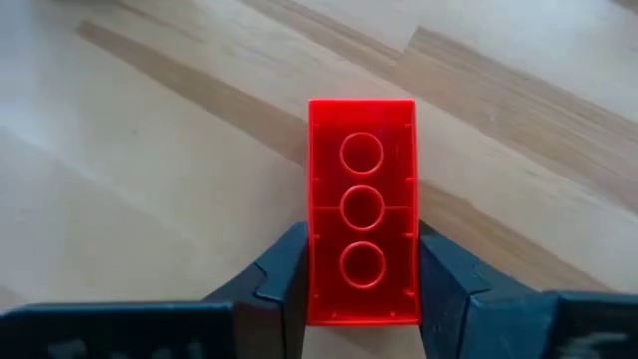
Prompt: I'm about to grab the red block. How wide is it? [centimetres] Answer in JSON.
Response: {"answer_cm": 2.9}

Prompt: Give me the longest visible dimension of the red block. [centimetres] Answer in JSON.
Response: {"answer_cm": 6.0}

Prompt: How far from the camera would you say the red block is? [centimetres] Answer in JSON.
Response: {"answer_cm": 8.7}

